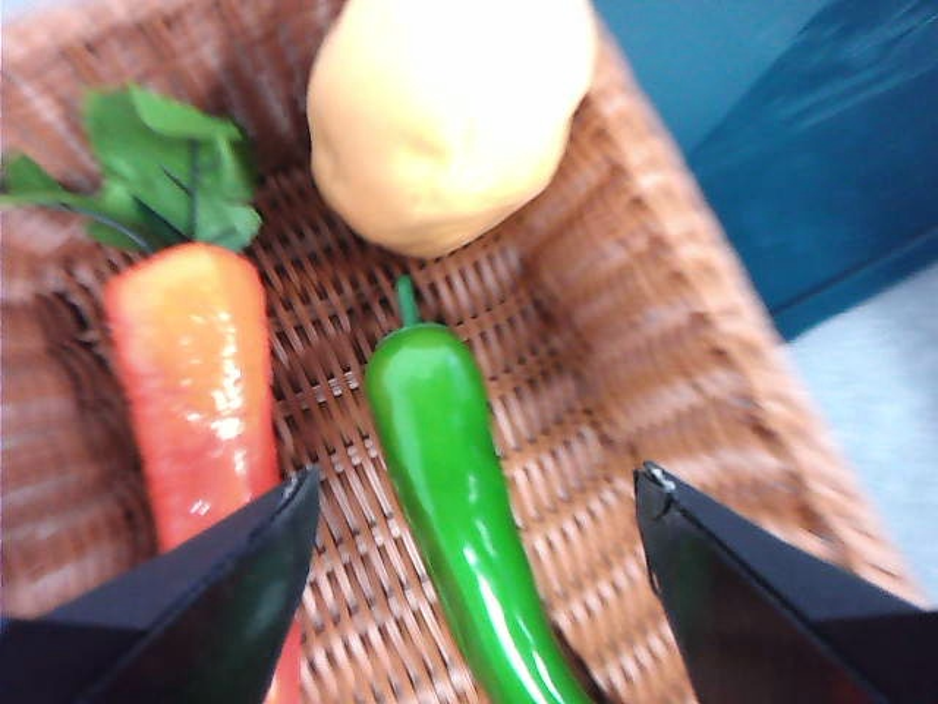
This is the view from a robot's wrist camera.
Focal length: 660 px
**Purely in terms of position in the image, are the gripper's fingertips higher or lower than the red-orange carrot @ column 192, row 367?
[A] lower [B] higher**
A

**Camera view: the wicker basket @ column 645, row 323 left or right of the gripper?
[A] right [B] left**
A

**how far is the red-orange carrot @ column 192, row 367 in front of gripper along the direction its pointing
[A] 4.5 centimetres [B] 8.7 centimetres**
A

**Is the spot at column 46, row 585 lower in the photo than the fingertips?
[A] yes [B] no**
A

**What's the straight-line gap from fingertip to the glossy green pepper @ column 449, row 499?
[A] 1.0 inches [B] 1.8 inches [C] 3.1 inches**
B

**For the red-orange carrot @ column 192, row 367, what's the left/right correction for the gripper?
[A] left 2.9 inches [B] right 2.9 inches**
A

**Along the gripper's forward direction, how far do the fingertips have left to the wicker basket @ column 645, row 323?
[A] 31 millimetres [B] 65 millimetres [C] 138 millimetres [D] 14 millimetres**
B

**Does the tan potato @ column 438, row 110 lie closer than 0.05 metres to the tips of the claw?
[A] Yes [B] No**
B

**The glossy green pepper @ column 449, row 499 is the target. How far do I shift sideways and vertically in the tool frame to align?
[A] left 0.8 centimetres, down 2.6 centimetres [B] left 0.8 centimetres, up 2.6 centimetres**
A

